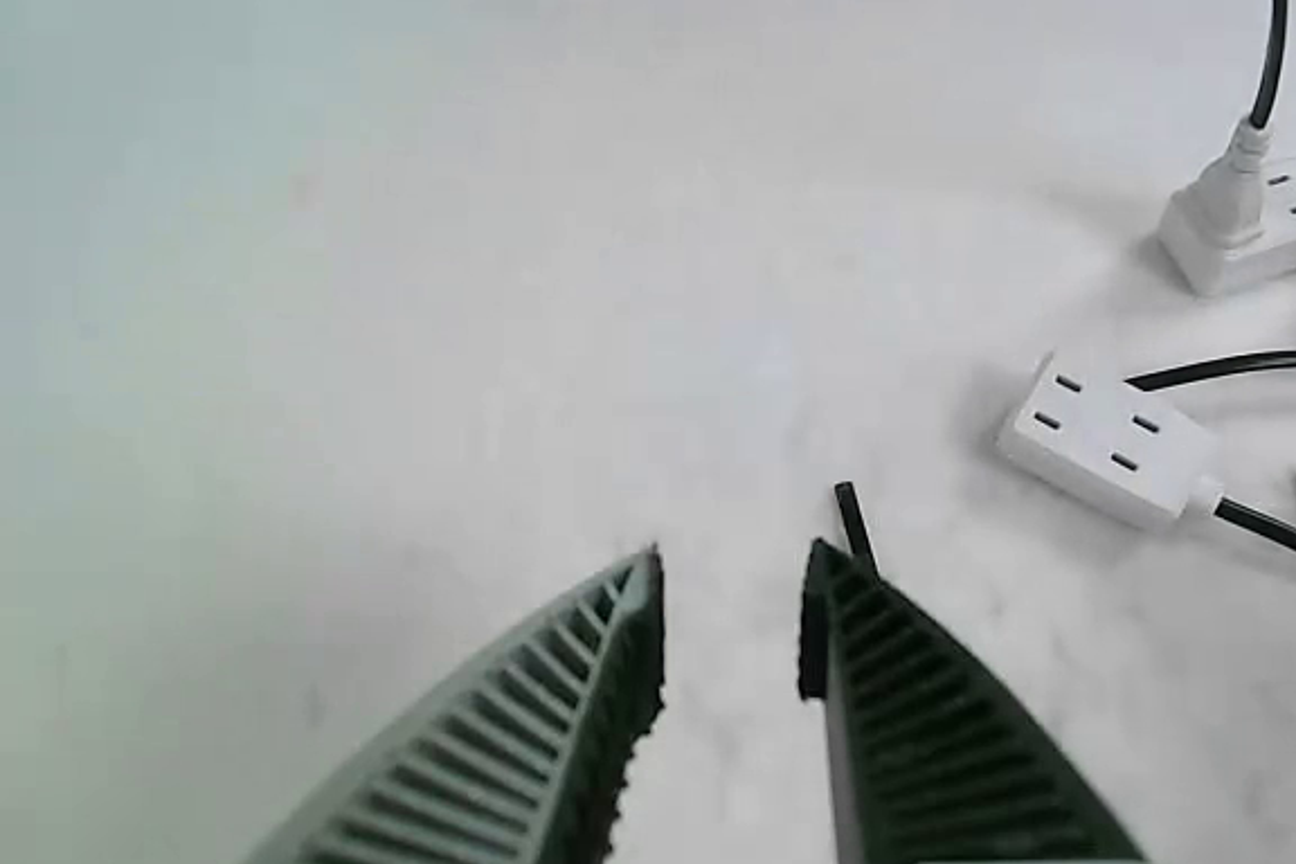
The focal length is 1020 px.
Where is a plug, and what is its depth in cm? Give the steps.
Location: (1108, 442)
Opposite edges: (1023, 397), (1218, 499)
Span in the image = √((1218 − 1023)² + (499 − 397)²) = 220 px
Real span ≈ 5.3 cm
Distance = focal length × real span ÷ span in the image = 1020 × 5.3 ÷ 220 = 24.6 cm
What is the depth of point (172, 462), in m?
0.280
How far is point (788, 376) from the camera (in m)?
0.274
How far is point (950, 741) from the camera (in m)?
0.099
